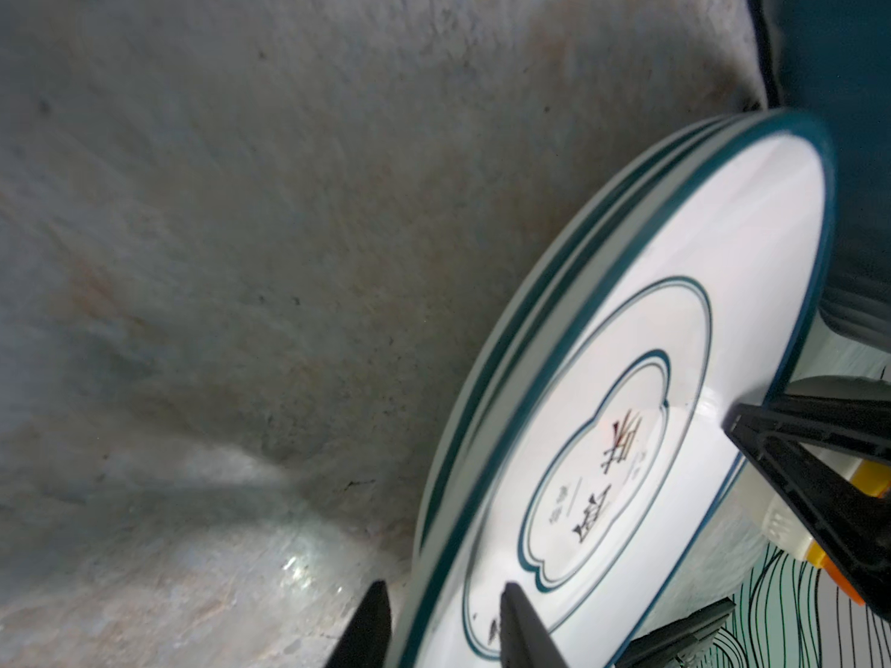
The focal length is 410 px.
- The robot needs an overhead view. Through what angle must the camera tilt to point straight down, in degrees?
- roughly 40°
